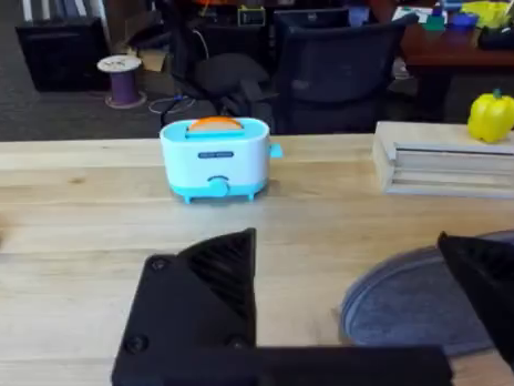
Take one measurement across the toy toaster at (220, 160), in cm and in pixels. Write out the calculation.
Real size ≈ 10.2 cm
Edge pixels: (219, 116), (222, 196)
Size in the image = √((222 - 219)² + (196 - 116)²) = 80 px
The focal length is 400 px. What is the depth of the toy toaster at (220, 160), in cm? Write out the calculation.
Depth = focal length × real size / size in the image = 400 × 10.2 / 80 = 51.0 cm
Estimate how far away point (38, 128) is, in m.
2.360
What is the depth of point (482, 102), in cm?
53.0
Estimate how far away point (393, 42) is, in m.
1.267
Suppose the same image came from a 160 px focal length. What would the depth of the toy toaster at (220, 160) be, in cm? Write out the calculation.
Depth = focal length × real size / size in the image = 160 × 10.2 / 80 = 20.4 cm
